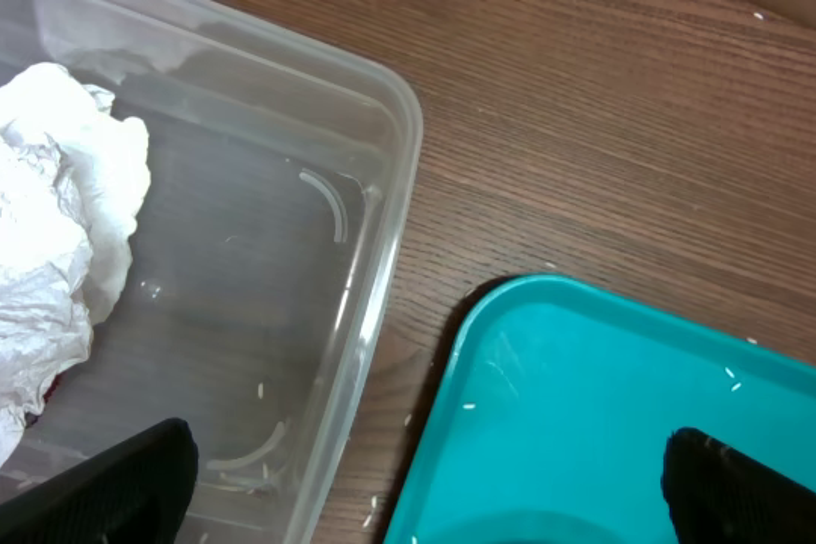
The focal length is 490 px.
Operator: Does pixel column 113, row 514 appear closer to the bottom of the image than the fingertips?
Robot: Yes.
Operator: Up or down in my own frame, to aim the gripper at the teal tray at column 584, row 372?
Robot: To aim directly at the teal tray at column 584, row 372, the end effector must shift, in its own frame, down.
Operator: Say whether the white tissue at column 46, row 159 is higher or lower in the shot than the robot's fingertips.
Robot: The white tissue at column 46, row 159 is higher in the shot.
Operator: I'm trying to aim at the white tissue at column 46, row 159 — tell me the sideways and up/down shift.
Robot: Needs 5.8 inches left and 1.2 inches up to point at the white tissue at column 46, row 159.
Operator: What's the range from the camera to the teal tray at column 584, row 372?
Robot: The depth is 10.3 inches.
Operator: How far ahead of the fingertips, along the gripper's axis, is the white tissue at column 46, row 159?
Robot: About 4.5 inches, forward only.
